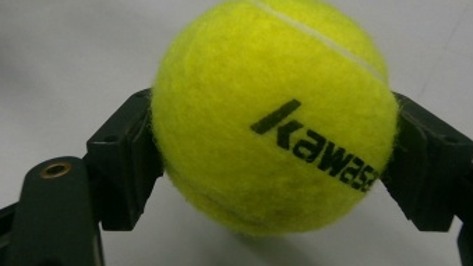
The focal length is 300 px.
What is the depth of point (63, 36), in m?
0.22
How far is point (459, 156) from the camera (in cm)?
6.4
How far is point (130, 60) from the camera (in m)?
0.21
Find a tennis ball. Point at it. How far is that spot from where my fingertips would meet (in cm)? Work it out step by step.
Where the fingertips would meet: at (264, 116), depth ~ 11.2 cm
Tennis ball: at (275, 106), depth ~ 5.1 cm
Ahead = object depth - fingertip depth = 5.1 - 11.2 = -6.1 cm
Right of the fingertips ~ -0.3 cm
Down from the fingertips ~ -0.5 cm
Straight-line distance = sqrt(ahead**2 + right**2 + down**2) = sqrt((-6.1)**2 + (-0.3)**2 + (-0.5)**2) = 6.1 cm
